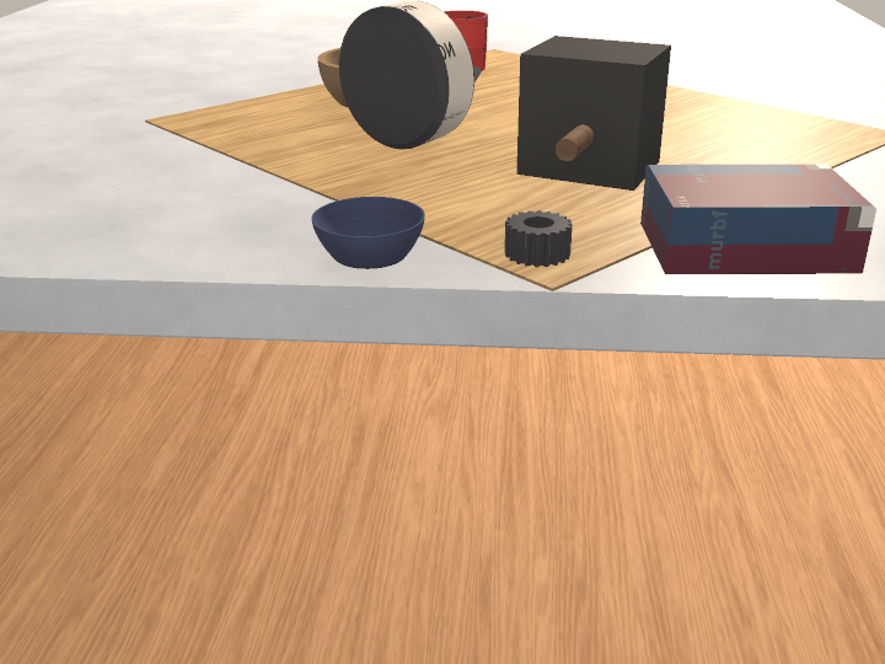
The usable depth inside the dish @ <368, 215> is 1.7 cm.
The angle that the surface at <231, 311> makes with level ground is 90 deg.
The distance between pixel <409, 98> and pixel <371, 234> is 13.7 cm.
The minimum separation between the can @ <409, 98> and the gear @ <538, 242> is 13.6 cm.
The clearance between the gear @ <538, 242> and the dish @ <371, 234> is 3.7 cm.
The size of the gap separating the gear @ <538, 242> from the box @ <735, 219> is 3.9 cm.
